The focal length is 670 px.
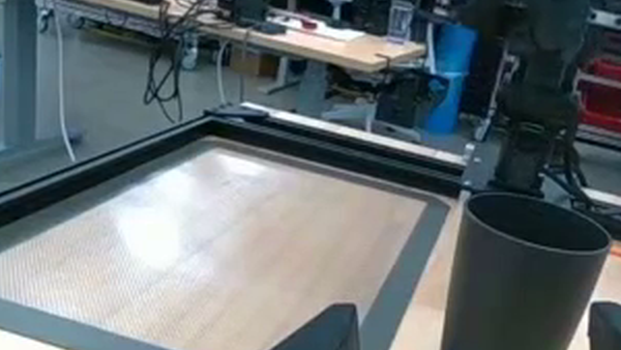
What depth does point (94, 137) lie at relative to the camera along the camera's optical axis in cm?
325.0

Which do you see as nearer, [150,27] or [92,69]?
[150,27]

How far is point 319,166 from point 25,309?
395mm

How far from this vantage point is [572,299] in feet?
1.004

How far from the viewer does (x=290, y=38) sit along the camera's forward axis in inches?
85.82

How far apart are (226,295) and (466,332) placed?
0.200m

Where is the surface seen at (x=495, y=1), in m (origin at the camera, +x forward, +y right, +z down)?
(0.483, 0.136, -0.127)

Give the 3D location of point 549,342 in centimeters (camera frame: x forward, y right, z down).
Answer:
(31.6, 11.9, 8.3)

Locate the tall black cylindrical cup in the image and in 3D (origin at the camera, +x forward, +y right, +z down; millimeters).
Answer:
[514, 324], at (309, 98, 72)

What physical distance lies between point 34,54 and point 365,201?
2.566m

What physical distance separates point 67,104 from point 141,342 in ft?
11.303

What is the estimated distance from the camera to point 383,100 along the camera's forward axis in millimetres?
2650

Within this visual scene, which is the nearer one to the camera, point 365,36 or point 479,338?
point 479,338

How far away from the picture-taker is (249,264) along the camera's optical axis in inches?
20.61

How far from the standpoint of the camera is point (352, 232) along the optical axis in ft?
1.990

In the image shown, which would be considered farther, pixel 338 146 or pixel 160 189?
pixel 338 146

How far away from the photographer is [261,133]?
812mm

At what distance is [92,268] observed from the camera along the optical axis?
0.487 m
